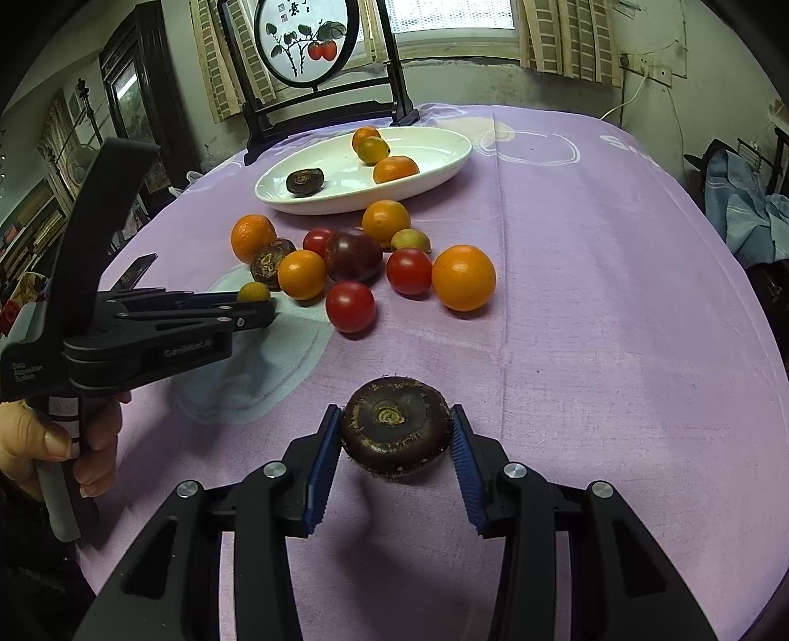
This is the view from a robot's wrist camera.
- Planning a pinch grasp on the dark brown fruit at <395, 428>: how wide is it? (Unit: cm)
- 4.0 cm.
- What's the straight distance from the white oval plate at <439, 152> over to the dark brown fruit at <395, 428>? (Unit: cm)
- 34.8 cm.
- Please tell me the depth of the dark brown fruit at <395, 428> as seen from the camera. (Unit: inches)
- 4.1 in.
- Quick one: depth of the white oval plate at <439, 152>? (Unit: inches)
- 12.9 in.
